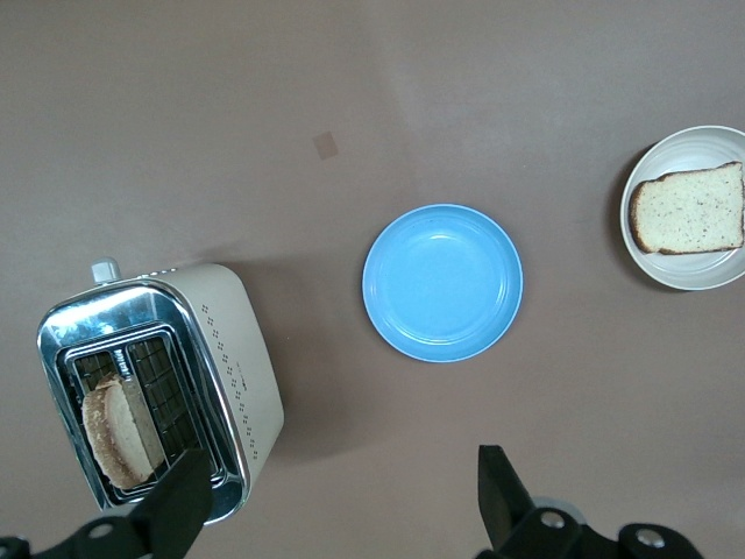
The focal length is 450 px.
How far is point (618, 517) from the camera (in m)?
0.624
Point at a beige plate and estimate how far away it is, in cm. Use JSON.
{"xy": [699, 275], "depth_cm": 56.6}
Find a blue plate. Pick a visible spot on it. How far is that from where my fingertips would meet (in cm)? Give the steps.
Where the fingertips would meet: pixel (348, 455), depth ≈ 16.4 cm
Blue plate: pixel (441, 283), depth ≈ 57.3 cm
Forward = object depth - fingertip depth = 57.3 - 16.4 = 40.9 cm
Right of the fingertips ≈ 9.3 cm
Down from the fingertips ≈ -6.3 cm
Total distance = sqrt(forward^2 + right^2 + down^2) = sqrt(40.9^2 + 9.3^2 + (-6.3)^2) = 42.4 cm
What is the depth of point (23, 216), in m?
0.572
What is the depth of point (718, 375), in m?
0.595
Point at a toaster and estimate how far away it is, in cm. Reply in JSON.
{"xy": [233, 362], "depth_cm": 46.3}
